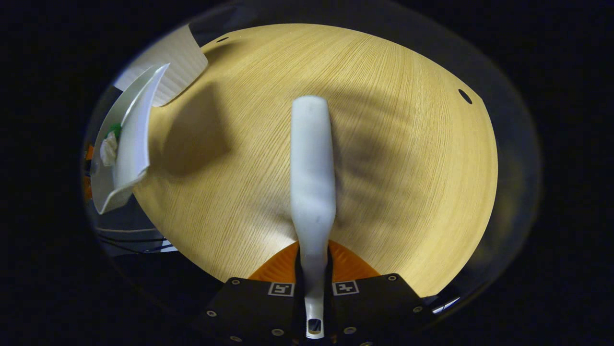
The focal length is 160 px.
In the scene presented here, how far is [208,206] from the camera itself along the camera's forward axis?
158 mm

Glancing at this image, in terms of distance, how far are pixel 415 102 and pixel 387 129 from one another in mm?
78

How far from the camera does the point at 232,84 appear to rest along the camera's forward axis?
0.156 metres

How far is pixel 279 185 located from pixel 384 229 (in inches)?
4.72

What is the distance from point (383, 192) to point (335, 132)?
0.275 ft

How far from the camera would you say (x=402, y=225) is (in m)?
0.143

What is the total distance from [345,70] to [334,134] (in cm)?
11.6

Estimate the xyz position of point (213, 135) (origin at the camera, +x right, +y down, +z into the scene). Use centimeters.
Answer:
(-10.7, -7.1, 15.6)

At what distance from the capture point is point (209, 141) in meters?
0.157

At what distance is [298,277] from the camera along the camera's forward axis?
0.085 metres

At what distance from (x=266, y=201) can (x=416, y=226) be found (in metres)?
0.167

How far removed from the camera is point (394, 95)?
0.462ft

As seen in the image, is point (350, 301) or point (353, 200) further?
point (353, 200)

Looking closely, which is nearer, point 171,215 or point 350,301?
point 350,301

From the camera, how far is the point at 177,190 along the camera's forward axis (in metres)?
0.162

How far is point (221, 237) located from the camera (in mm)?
158

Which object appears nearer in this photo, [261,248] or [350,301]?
[350,301]

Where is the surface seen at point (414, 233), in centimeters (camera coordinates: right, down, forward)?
(12.5, 5.8, 14.0)

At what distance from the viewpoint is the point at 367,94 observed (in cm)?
14.4

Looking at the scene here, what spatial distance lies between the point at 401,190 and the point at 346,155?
7.2 centimetres

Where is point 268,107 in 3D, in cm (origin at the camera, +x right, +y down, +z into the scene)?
(-3.8, -10.2, 15.2)
